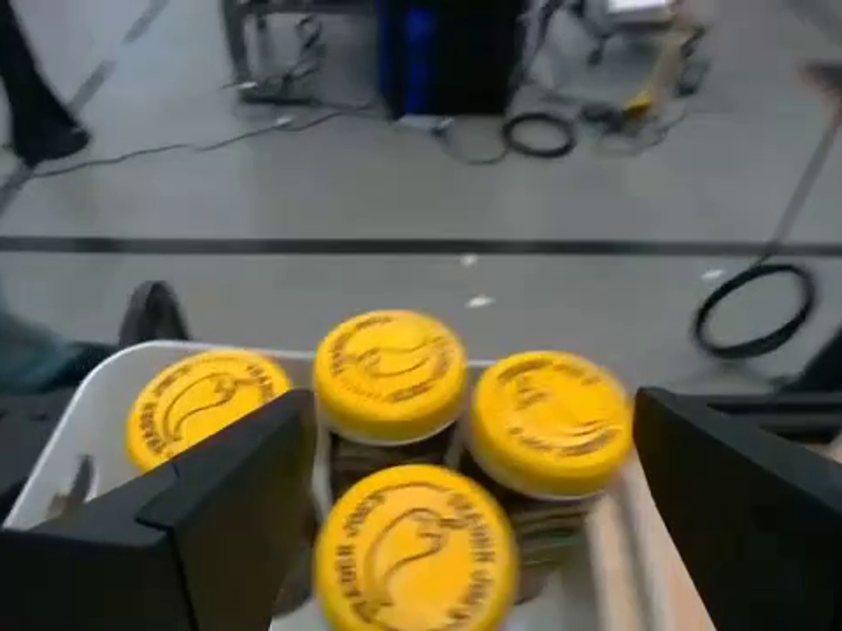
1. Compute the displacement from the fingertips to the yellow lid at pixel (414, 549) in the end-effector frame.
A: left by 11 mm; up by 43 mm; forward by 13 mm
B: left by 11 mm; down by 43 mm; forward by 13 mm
B
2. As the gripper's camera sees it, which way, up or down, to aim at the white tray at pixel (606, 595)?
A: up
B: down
B
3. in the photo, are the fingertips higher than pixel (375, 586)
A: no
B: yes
B
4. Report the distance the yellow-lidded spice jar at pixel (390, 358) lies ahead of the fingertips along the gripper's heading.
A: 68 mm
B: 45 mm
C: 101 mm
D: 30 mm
A
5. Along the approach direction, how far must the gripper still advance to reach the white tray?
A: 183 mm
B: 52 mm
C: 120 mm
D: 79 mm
B
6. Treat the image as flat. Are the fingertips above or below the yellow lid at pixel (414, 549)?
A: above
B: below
A
